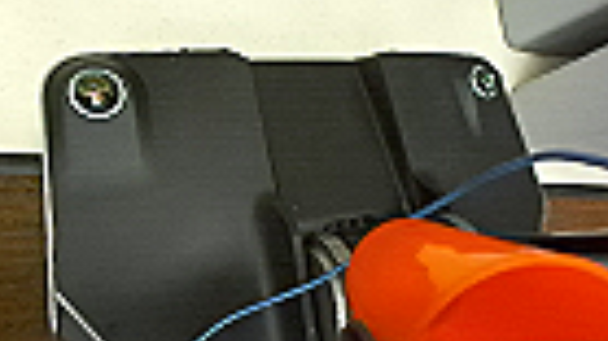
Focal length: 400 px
i need the depth for the orange cup-like bowl seen at (483,295)
(in cm) Reply in plain English.
Estimated at 18.2 cm.
I'd like the distance from the camera to the spot at (583,238). (in cm) Reply in plain English.
The camera is 25.4 cm from the spot at (583,238).
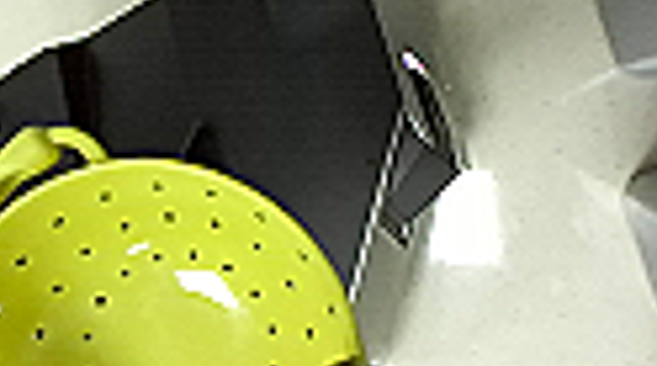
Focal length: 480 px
i need the depth for the yellow-green colander seen at (135,305)
(in cm) Reply in plain English.
Estimated at 15.2 cm.
I'd like the distance from the camera to the spot at (315,161). (in cm) Reply in plain English.
The camera is 46.1 cm from the spot at (315,161).
